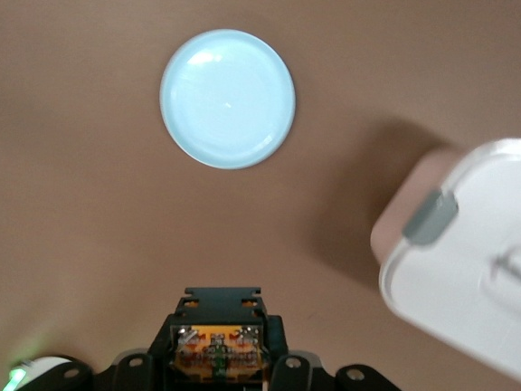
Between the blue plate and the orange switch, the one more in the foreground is the orange switch.
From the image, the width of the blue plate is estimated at 0.191 m.
